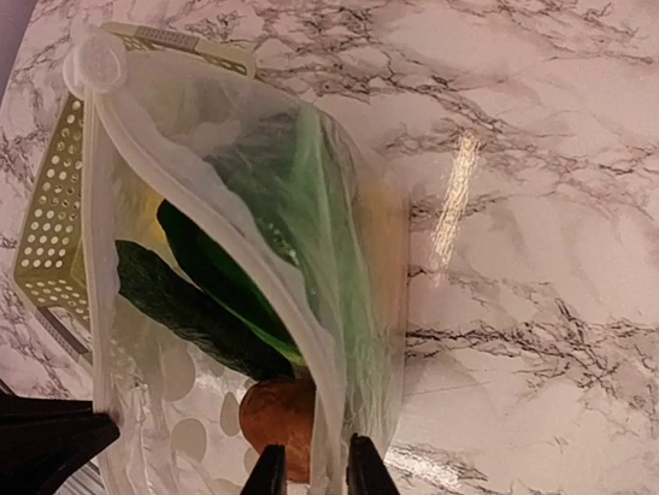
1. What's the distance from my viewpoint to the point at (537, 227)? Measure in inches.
The point at (537, 227) sits about 11.2 inches away.
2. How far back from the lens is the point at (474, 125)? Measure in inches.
The camera is 11.9 inches from the point at (474, 125).
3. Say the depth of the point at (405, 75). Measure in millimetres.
318 millimetres.
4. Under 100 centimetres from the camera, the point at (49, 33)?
yes
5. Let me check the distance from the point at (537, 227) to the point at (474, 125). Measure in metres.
0.091 metres
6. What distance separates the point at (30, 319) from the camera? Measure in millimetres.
463 millimetres, roughly.
